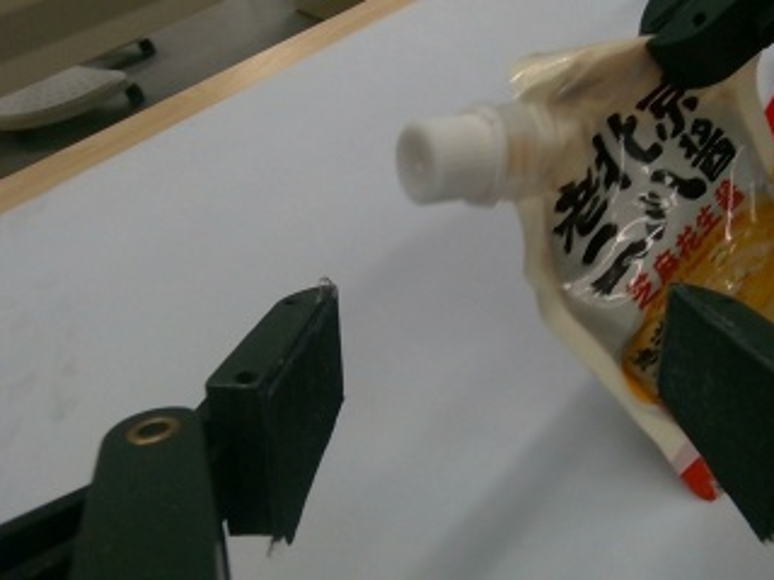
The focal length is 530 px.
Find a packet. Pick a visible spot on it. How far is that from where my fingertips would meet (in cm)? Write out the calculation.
Where the fingertips would meet: at (490, 324), depth: about 11.4 cm
Packet: at (632, 163), depth: about 13.8 cm
Ahead = object depth - fingertip depth = 13.8 - 11.4 = 2.4 cm
Right of the fingertips: about 4.0 cm
Down from the fingertips: about -4.1 cm
Total distance = sqrt(ahead^2 + right^2 + down^2) = sqrt(2.4^2 + 4.0^2 + (-4.1)^2) = 6.2 cm
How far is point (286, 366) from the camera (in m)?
0.075
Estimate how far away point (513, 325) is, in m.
0.236
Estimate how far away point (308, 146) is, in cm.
34.4
